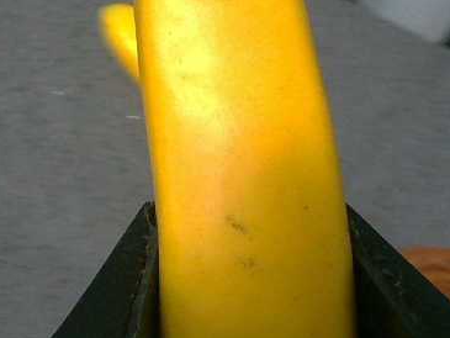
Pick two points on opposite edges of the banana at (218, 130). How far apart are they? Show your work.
Real size: about 3.0 cm
Endpoints: (149, 142), (329, 112)
Apparent size = sqrt((329 - 149)^2 + (142 - 112)^2) = 182 px
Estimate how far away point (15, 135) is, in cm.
30.0
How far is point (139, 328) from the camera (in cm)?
6.4
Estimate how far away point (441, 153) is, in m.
0.31
